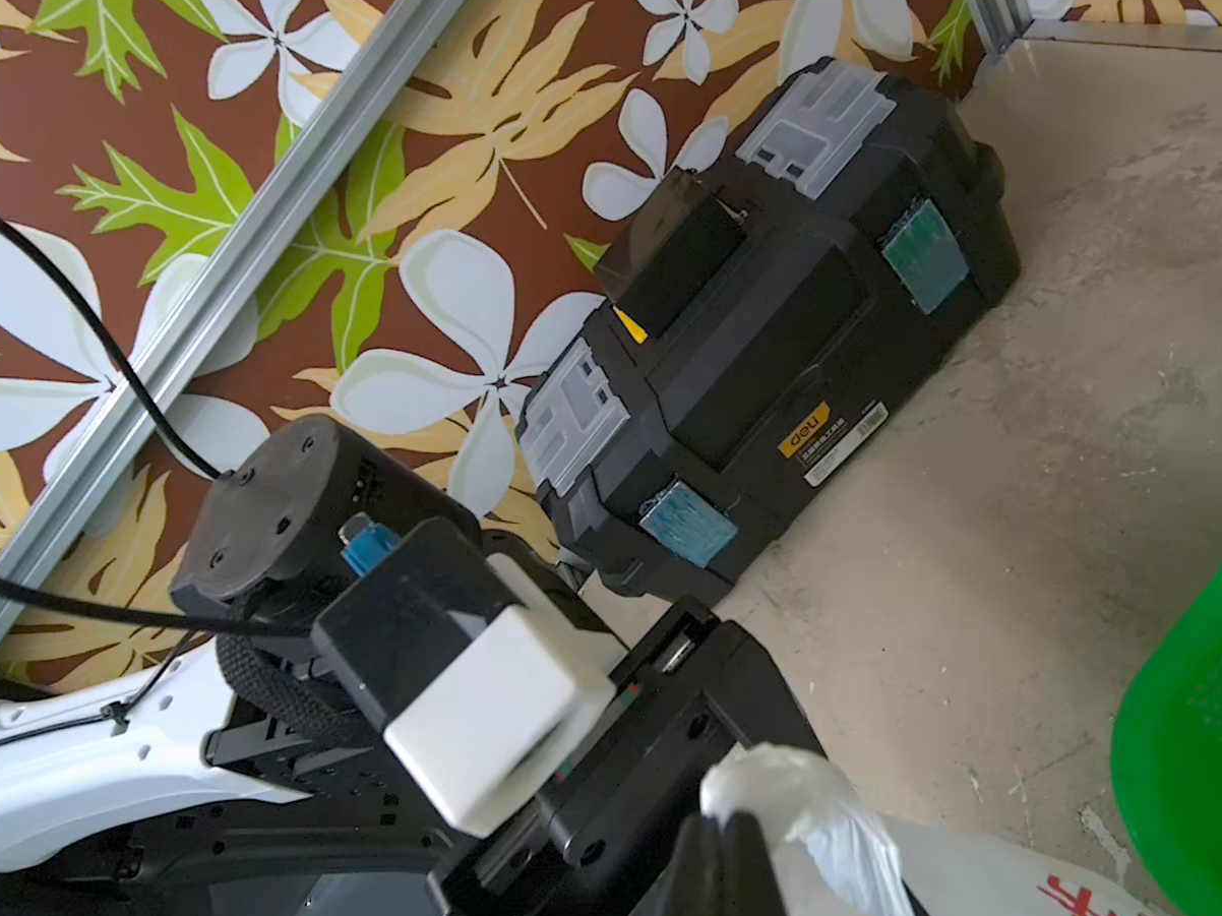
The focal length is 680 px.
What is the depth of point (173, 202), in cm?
47.0
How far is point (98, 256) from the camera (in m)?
0.46
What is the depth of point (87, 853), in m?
0.35
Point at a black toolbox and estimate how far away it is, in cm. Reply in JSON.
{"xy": [796, 273], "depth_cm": 46.8}
